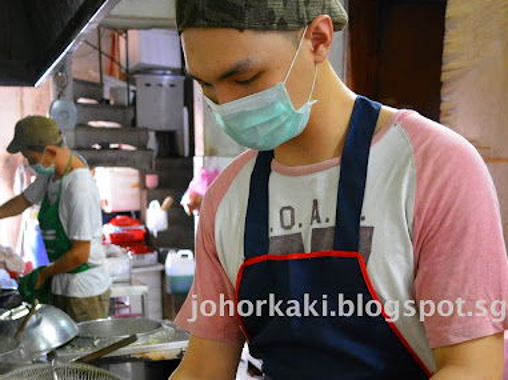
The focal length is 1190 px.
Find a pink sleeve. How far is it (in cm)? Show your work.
Position in the image: (458, 239)
Edge pixels: (436, 124), (474, 338)
Span in the image = √((474 - 436)² + (338 - 124)²) = 217 px
Real span ≈ 28.8 cm
Distance from the camera = focal length × real span / span in the image = 1190 × 28.8 / 217 = 157.9 cm
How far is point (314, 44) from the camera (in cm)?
160.1
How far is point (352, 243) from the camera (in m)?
1.665
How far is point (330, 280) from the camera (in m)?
1.698
